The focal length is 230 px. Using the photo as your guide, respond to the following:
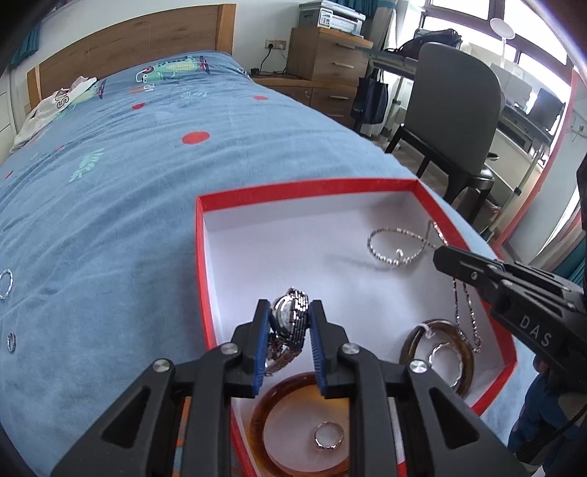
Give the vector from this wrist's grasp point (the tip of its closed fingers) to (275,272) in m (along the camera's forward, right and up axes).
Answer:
(0.030, -0.010, 0.017)

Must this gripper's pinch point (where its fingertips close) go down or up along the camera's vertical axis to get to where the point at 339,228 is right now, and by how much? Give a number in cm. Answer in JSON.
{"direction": "up", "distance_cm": 5.1}

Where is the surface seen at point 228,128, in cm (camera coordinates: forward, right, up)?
(32.3, -10.1, 19.5)

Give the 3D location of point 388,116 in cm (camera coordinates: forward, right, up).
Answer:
(137.6, 73.7, 98.9)

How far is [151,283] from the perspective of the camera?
0.140 meters

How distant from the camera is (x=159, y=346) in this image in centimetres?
11.3

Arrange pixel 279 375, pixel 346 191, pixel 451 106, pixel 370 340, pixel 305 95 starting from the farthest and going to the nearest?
pixel 305 95 → pixel 451 106 → pixel 346 191 → pixel 370 340 → pixel 279 375

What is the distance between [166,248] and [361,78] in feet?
5.085

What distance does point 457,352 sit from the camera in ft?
0.427

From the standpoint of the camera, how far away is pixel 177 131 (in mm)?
309

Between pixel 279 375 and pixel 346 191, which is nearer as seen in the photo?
pixel 279 375

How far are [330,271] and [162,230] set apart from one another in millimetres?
144

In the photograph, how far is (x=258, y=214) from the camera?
0.173 m

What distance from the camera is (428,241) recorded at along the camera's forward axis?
0.189 metres

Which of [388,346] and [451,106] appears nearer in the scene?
[388,346]

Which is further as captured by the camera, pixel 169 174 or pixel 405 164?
pixel 405 164

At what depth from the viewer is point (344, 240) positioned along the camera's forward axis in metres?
0.186

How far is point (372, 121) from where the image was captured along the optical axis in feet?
4.350

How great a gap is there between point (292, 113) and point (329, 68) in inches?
47.55

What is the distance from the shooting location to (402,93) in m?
1.210

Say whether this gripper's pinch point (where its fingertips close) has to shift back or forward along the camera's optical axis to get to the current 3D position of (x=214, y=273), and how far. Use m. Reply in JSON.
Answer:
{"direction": "forward", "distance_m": 0.023}

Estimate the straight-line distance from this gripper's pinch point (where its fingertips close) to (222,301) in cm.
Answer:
4.6

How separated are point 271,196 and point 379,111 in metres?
1.573

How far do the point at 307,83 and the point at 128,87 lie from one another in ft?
3.571

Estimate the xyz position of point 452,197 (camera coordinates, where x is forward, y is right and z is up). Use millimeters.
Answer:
(680, 618, 190)

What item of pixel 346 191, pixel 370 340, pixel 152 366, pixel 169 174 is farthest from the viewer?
pixel 169 174

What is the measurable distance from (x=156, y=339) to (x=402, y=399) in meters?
0.137
